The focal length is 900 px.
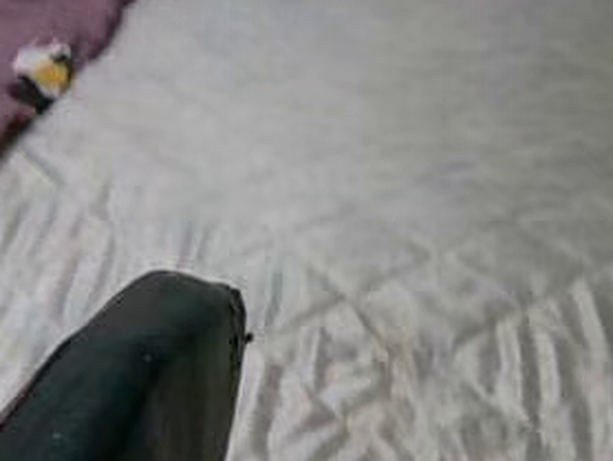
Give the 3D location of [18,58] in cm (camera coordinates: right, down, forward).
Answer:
(-30.1, -18.2, 101.4)

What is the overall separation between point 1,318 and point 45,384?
2.167ft

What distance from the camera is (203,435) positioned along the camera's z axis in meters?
0.093

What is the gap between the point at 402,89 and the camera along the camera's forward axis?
102.1 centimetres

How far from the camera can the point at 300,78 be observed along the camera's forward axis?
1.039 meters

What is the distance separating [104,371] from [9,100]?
92.8cm

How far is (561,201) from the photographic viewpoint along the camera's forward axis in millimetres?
827

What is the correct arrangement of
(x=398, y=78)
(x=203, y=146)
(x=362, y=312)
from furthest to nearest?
1. (x=398, y=78)
2. (x=203, y=146)
3. (x=362, y=312)

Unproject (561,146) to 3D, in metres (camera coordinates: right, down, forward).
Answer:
(0.268, -0.088, 0.915)

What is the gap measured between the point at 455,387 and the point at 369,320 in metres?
0.094

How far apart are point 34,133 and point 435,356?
49.0cm

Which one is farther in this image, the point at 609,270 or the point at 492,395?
the point at 609,270

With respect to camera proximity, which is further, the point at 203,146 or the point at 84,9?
the point at 84,9

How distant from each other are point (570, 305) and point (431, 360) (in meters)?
0.135

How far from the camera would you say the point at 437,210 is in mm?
817

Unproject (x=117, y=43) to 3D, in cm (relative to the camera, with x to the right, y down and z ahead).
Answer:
(-21.7, -22.0, 110.7)

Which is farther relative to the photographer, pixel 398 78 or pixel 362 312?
pixel 398 78

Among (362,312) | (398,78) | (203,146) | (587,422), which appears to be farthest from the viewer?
(398,78)

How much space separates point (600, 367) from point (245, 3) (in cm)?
76.8

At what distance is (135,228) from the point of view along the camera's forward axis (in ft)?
2.612

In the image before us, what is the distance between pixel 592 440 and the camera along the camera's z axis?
587mm

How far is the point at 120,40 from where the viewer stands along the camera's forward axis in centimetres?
111.3

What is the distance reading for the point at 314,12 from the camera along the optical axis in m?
1.204
